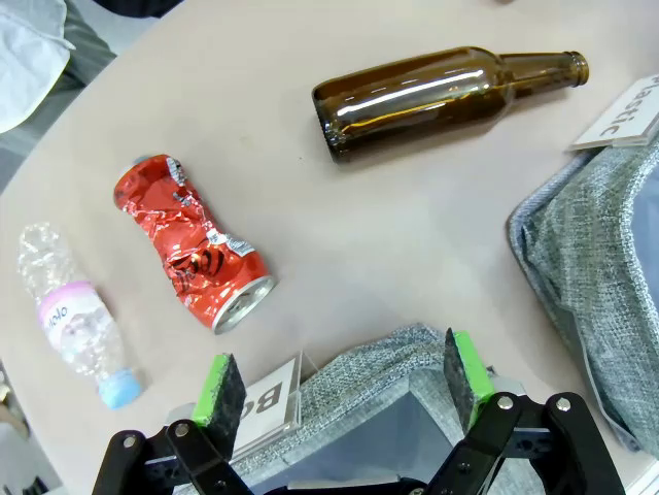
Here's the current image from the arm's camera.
Operator: From where this photo was taken, how far away is the tan table at 412,236?
Robot: 240 millimetres
Operator: how far is it the tan table at 412,236 to the grey fabric bin at 372,362
Robot: 90 millimetres
Operator: For the grey fabric bin at 372,362 and the red can at 196,242, which is farther from the camera?
Robot: the red can
Operator: So which is further, the spot at 571,255 or the spot at 273,198?
Robot: the spot at 273,198
Operator: Roughly how far is the red can at 196,242 from the spot at 617,125 in the actual scene?
Robot: 290 millimetres
Operator: Camera distance of the spot at 103,451?
Robot: 262 millimetres
